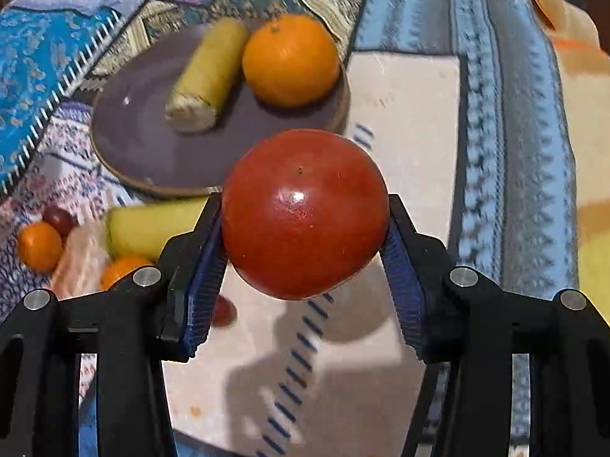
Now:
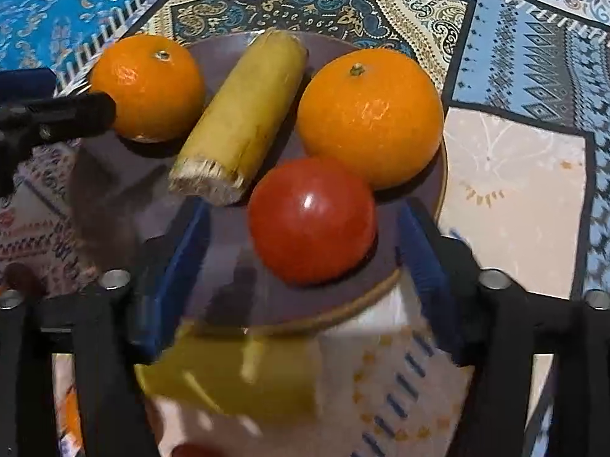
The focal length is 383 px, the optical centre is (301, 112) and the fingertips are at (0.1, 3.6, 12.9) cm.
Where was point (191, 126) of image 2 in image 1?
[175, 80]
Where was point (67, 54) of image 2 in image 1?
[67, 62]
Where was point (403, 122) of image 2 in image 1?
[307, 53]
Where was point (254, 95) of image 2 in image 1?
[216, 56]
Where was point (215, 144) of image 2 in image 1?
[195, 84]
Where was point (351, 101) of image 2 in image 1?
[273, 48]
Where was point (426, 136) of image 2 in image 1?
[326, 62]
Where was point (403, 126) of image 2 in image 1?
[307, 56]
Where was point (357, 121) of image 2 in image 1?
[278, 59]
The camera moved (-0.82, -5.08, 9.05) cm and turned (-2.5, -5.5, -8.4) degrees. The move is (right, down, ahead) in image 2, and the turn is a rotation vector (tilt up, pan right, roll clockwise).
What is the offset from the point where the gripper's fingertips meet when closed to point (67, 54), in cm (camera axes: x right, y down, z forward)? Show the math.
In image 1: (67, 62)
Lens distortion: too large to triangulate
Estimated depth ≈ 24.9 cm
Right of the camera ≈ -17.8 cm
Down from the camera ≈ -4.4 cm
Offset = (right, down, depth) - fingertips = (-17.8, -4.4, 24.9) - (0.1, 3.6, 12.9) = (-17.9, -8.0, 12.0) cm
Is that point where the fingertips would close? no
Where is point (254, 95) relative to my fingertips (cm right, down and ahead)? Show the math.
In image 1: (216, 56)
Lens distortion: small
Without the rotation = (216, 56) rotated by (2.5, 5.5, 8.4) degrees = (263, 31)
Disparity in y = 31 - 95 = -64 px
Pixels from centre = 31 - 112 = -81 px
Depth = (focal length · move down - pixels from centre · move ahead) / disparity = (383 · (-5.08) - (-81) · 9.05) / (-64) = (-1945.64 - (-733.05)) / (-64) = -1212.59 / (-64) = 18.9 cm
Right of the camera = (x - centre x) · depth / focal length = (254 - 301) · 18.9 / 383 = -2.3 cm
Down from the camera = (y - centre y) · depth / focal length = (95 - 112) · 18.9 / 383 = -0.8 cm
Offset = (right, down, depth) - fingertips = (-2.3, -0.8, 18.9) - (0.1, 3.6, 12.9) = (-2.4, -4.4, 6.0) cm
Is that point where the fingertips would close? no
